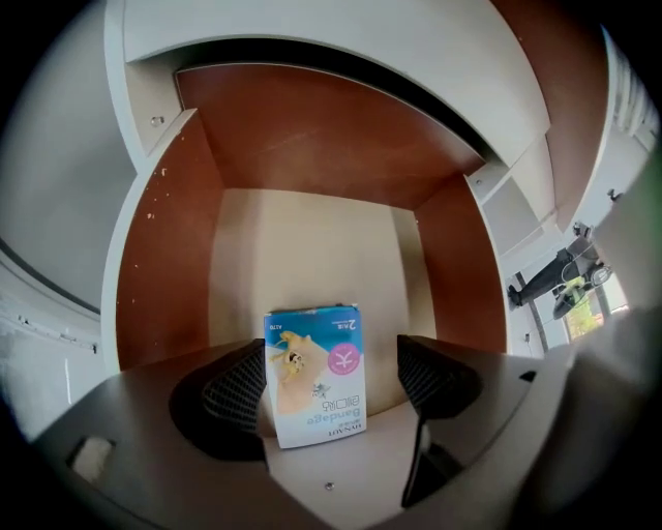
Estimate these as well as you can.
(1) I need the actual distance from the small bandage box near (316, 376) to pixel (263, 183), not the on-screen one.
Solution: The small bandage box near (316, 376) and pixel (263, 183) are 20.6 cm apart.
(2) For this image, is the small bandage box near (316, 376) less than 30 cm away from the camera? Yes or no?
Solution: yes
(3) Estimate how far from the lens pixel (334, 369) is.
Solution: Pixel (334, 369) sits 13.0 cm from the camera.
